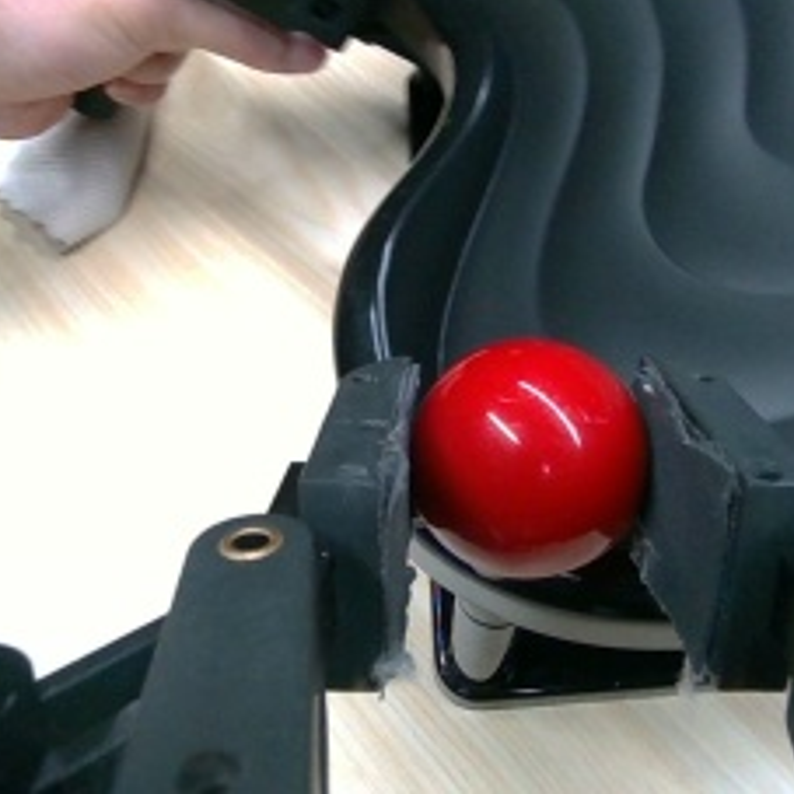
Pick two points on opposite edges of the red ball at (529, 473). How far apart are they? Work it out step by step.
True size: about 3.0 cm
Edges: (529, 341), (529, 575)
Size in pixels = 575 - 341 = 234 px
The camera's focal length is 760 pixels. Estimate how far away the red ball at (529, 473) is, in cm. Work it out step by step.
Distance = focal length * true size / size in pixels = 760 * 3.0 / 234 = 9.7 cm
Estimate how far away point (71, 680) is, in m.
0.064
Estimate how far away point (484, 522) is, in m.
0.091
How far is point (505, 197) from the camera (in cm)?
18.8
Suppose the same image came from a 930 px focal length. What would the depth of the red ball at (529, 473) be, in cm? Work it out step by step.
Distance = focal length * true size / size in pixels = 930 * 3.0 / 234 = 11.9 cm
